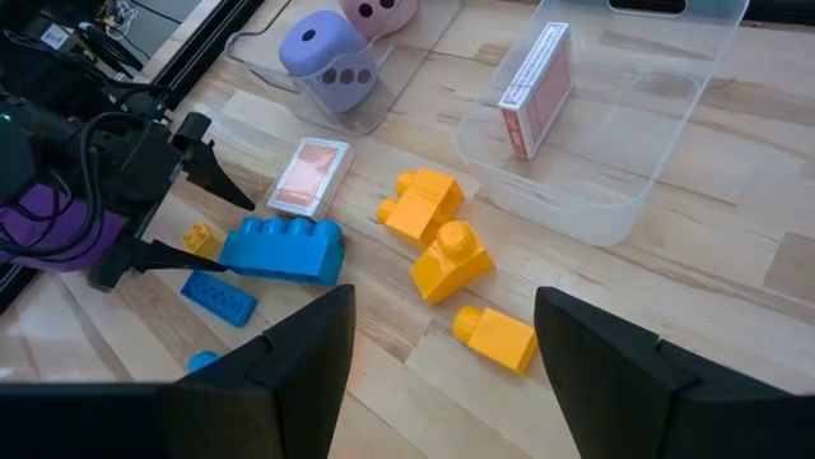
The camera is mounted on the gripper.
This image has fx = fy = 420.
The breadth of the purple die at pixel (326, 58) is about 105 millimetres.
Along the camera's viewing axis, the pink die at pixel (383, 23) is 500 millimetres out.
